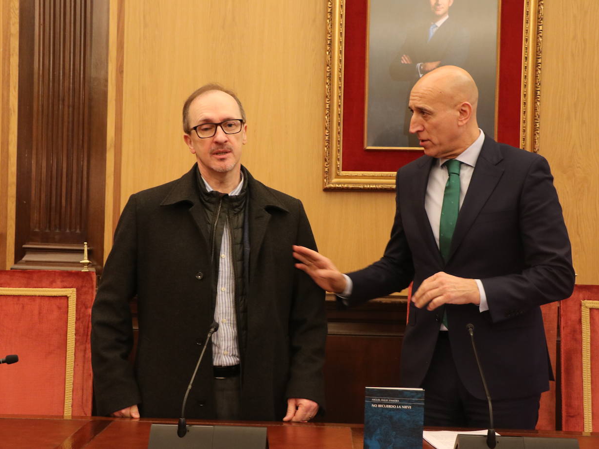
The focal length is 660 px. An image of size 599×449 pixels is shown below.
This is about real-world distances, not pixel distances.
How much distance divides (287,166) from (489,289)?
4.57ft

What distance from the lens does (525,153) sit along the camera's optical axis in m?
2.05

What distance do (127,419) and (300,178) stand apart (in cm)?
156

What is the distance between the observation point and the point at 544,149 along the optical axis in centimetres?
295

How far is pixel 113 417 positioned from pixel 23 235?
146cm

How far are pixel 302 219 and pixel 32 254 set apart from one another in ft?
4.68

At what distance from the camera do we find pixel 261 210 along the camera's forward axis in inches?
82.8

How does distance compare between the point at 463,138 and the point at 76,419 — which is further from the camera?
the point at 463,138

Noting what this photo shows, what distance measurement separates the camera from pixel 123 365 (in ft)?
6.48

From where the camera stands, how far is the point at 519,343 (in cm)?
194

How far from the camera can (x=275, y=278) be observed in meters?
2.07

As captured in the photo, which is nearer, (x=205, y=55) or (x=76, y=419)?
(x=76, y=419)

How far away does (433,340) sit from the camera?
197 centimetres

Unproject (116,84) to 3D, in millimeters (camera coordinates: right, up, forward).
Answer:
(-829, 633, 3014)

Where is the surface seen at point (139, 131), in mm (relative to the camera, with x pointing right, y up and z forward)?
(-733, 427, 3044)

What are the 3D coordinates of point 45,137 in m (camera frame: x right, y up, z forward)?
(-1.13, 0.39, 2.98)

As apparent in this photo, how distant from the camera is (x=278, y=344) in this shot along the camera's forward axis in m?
2.04

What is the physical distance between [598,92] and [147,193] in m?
2.06

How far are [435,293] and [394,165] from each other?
125cm

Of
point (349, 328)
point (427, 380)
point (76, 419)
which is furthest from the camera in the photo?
point (349, 328)

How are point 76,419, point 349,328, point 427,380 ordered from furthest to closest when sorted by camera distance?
point 349,328, point 427,380, point 76,419

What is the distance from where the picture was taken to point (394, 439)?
139 cm
